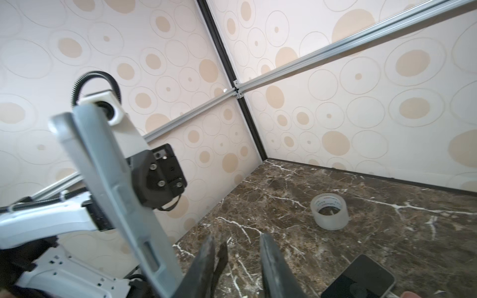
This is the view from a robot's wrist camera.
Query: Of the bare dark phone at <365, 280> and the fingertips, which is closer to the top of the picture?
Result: the fingertips
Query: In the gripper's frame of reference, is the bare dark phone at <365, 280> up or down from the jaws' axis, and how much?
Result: 31.1 centimeters down
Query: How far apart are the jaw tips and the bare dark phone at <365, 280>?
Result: 43.5 centimeters
